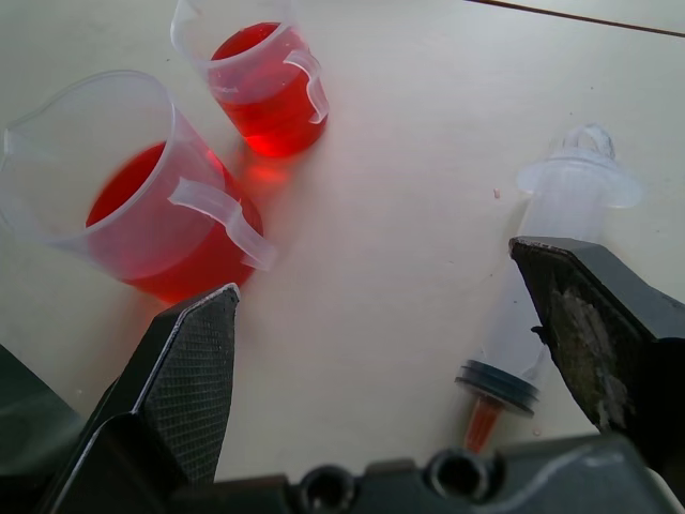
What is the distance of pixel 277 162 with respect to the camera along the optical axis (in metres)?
0.260

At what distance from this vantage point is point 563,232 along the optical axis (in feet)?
0.586

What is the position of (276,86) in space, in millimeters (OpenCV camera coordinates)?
(-32, -89, 222)

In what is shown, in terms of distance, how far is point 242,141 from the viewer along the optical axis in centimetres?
27.1

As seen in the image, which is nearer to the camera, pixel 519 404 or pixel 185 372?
pixel 185 372

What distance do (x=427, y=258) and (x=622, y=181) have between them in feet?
0.310

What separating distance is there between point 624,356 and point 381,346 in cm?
13.8

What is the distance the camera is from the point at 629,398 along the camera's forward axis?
64 millimetres

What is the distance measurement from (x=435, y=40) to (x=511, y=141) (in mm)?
97

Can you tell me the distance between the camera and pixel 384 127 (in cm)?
25.4

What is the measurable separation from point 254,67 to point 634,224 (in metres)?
0.197

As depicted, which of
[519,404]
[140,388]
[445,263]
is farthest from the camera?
[445,263]

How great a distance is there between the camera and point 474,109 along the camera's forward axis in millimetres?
246

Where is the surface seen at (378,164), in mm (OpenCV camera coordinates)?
(24, -53, 244)

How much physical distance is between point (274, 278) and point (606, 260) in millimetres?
171

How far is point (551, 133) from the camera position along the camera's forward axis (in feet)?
0.752

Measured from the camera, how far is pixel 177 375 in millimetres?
69

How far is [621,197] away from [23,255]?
34.2cm

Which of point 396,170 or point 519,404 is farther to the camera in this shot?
point 396,170

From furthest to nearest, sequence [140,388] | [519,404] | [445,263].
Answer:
[445,263] → [519,404] → [140,388]

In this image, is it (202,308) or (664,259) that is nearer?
(202,308)

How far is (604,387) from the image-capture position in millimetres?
70

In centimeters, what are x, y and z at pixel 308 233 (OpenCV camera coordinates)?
(-1.5, -1.2, 23.3)
